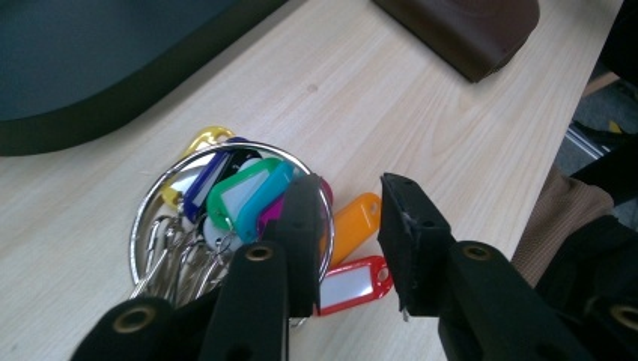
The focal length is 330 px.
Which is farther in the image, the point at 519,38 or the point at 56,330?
the point at 519,38

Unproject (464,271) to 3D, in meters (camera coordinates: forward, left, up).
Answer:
(0.066, -0.029, -0.018)

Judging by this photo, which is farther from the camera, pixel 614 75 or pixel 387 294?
pixel 614 75

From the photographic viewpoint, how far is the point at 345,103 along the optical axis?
192 mm

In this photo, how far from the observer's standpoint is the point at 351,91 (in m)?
0.196

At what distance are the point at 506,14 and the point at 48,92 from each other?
266 millimetres

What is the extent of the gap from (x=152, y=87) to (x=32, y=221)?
0.249 feet

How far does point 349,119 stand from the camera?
189mm

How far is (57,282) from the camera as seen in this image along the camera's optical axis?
13.1cm

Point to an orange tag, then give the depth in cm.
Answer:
[354, 226], 15.8 cm

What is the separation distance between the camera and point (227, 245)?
5.35 inches

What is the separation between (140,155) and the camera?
15.4 centimetres

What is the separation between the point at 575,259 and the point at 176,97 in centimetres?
30.5

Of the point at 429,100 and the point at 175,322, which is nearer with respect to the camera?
the point at 175,322

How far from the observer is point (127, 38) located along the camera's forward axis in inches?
6.73

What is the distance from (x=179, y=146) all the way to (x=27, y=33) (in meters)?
0.092

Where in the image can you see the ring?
(226, 196)

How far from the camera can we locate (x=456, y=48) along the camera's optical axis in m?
0.208

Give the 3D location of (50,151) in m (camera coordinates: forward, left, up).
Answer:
(0.144, 0.119, 0.013)
